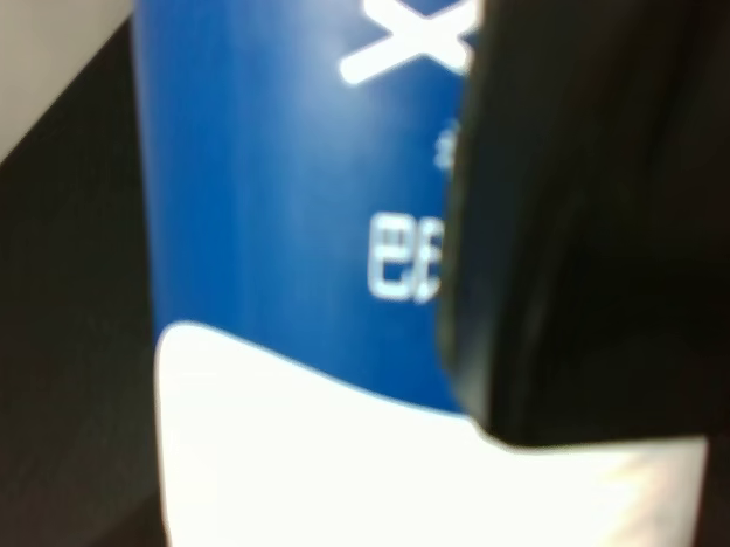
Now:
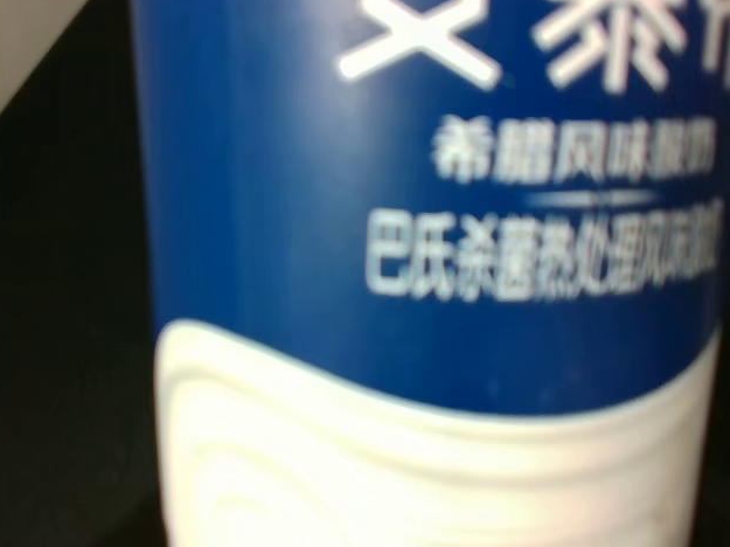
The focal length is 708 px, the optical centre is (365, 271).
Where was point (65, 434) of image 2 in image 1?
[65, 408]
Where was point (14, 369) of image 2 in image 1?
[22, 355]
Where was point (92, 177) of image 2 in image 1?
[97, 196]
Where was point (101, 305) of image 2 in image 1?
[100, 302]
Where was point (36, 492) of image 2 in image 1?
[37, 457]
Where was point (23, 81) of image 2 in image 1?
[41, 116]
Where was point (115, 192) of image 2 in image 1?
[116, 209]
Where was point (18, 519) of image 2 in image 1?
[20, 480]
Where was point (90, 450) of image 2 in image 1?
[86, 422]
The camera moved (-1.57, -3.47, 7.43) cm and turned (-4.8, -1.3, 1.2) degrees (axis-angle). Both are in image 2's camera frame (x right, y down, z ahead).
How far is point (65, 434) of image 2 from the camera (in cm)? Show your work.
In image 1: (65, 408)
Lens distortion: small
Without the rotation = (65, 408) rotated by (4.8, 1.3, -1.2) degrees = (90, 352)
Disparity in y = 352 - 434 = -82 px
Pixels from centre = 352 - 271 = 81 px
Depth = (focal length * move down - pixels from centre * move ahead) / disparity = (708 * (-3.47) - 81 * 7.43) / (-82) = (-2456.76 - 601.83) / (-82) = -3058.59 / (-82) = 37.3 cm
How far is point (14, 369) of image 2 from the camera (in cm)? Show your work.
In image 1: (22, 355)
Lens distortion: small
Without the rotation = (22, 355) rotated by (4.8, 1.3, -1.2) degrees = (45, 302)
Disparity in y = 302 - 369 = -67 px
Pixels from centre = 302 - 271 = 31 px
Depth = (focal length * move down - pixels from centre * move ahead) / disparity = (708 * (-3.47) - 31 * 7.43) / (-67) = (-2456.76 - 230.33) / (-67) = -2687.09 / (-67) = 40.1 cm
